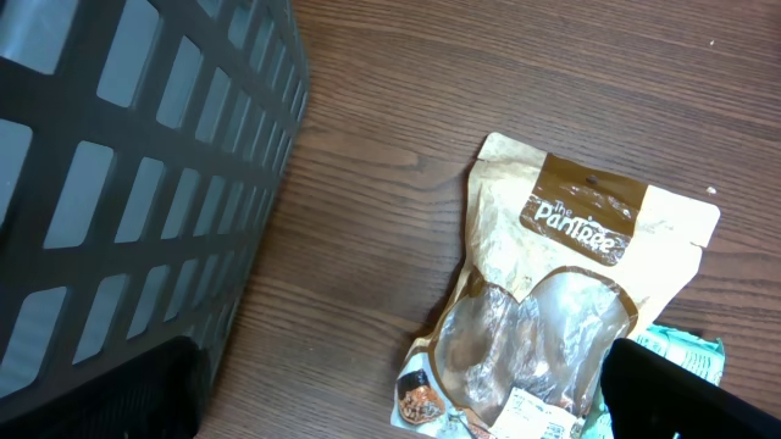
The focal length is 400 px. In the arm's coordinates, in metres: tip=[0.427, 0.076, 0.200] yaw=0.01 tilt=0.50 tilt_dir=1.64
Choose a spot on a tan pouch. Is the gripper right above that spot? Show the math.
Tan pouch: at (587, 239)
Going straight down, the gripper lands at: (400, 279)
Gap right in the picture ≈ 0.130 m
Gap up in the picture ≈ 0.032 m
Picture right, in the arm's axes = (cos(yaw), sin(yaw)) = (cos(0.01), sin(0.01)) = (1.000, 0.010)
Picture up, in the arm's axes = (-sin(yaw), cos(yaw)) = (-0.010, 1.000)
Move = gap right * picture right + gap up * picture up = 0.130 * (1.000, 0.010) + 0.032 * (-0.010, 1.000) = (0.130, 0.033) m
New position = tip + move = (0.427, 0.076) + (0.130, 0.033) = (0.557, 0.109) m
Distance to move = sqrt(0.130^2 + 0.033^2) = 0.134 m
Lined up (within 0.02 m)? 0.134 >= 0.02, so no
